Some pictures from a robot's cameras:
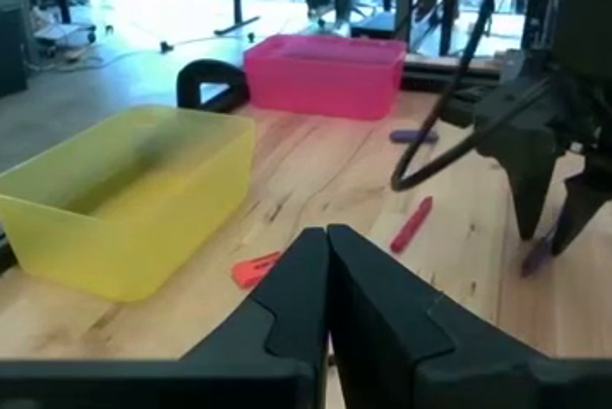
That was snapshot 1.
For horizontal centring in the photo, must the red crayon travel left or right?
left
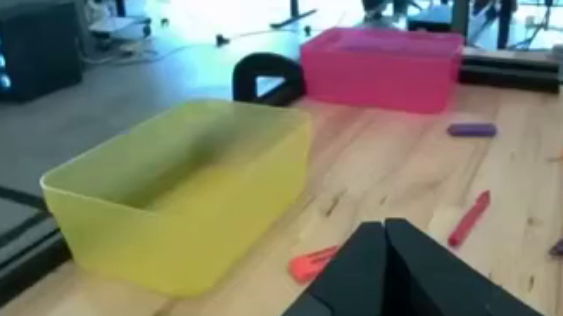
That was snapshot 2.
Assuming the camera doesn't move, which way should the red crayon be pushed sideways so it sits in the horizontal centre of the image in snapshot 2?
left
